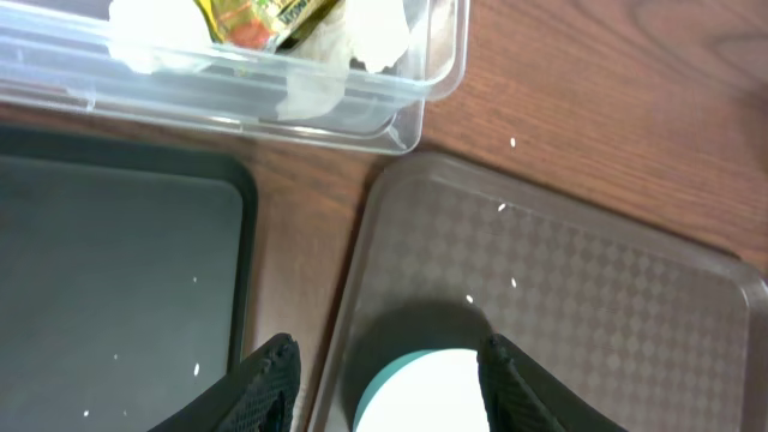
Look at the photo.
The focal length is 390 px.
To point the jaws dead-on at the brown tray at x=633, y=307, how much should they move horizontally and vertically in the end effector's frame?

21.1 cm to the right, then 14.4 cm down.

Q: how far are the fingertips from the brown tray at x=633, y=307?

32.0 cm.

